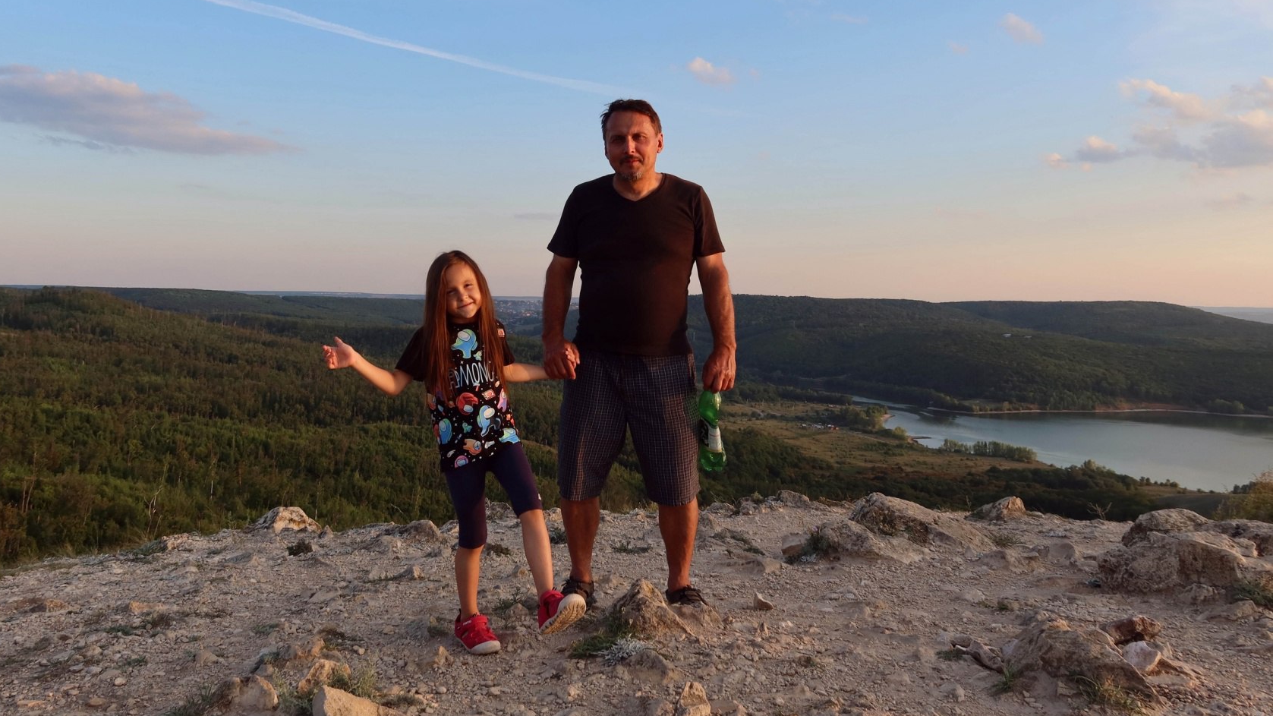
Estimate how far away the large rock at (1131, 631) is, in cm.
357.4
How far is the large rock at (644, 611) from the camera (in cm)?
367.4
